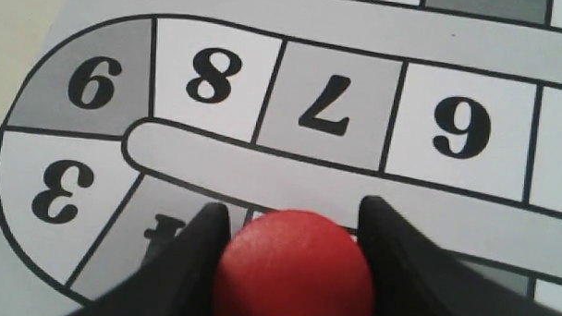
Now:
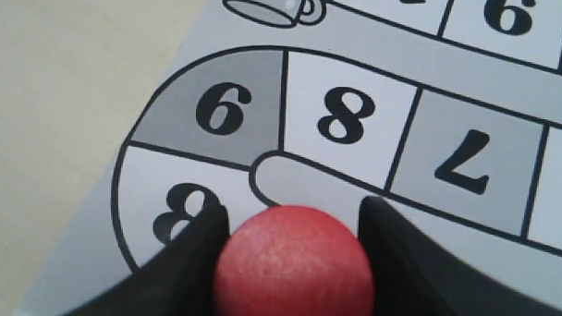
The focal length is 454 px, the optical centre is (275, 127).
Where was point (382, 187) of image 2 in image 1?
[248, 140]
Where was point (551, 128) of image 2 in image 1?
[410, 65]
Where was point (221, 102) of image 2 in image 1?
[92, 76]
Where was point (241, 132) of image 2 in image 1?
[112, 104]
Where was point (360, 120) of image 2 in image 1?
[228, 78]
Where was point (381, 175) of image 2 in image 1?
[247, 129]
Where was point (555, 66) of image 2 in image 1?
[417, 3]
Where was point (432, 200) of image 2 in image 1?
[295, 147]
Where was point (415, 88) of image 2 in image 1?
[280, 41]
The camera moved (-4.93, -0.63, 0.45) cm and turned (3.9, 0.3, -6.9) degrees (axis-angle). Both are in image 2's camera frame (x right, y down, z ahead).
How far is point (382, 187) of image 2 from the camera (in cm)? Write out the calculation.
Same point in image 1: (248, 140)
Lens distortion: small
With the camera's turn undone = (248, 140) rotated by (-3.9, -0.3, 6.9) degrees = (242, 167)
Shift in x = 242 - 382 = -140 px
Pixels from centre = 242 - 275 = -33 px
Depth = (focal length * move right - pixels from centre * move ahead) / shift = (454 * (-4.93) - (-33) * 0.45) / (-140) = (-2238.22 - (-14.85)) / (-140) = -2223.37 / (-140) = 15.9 cm
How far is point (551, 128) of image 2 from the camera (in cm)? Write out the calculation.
Same point in image 1: (410, 65)
Lens distortion: small
With the camera's turn undone = (410, 65) rotated by (-3.9, -0.3, 6.9) degrees = (411, 113)
Shift in x = 411 - 551 = -140 px
Pixels from centre = 411 - 275 = 136 px
Depth = (focal length * move right - pixels from centre * move ahead) / shift = (454 * (-4.93) - 136 * 0.45) / (-140) = (-2238.22 - 61.2) / (-140) = -2299.42 / (-140) = 16.4 cm
